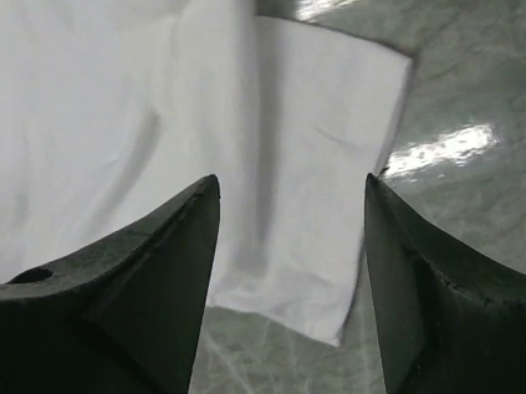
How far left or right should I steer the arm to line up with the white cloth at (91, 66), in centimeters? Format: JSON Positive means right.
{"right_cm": -13.7}
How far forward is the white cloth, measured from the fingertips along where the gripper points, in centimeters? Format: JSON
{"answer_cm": 15.2}
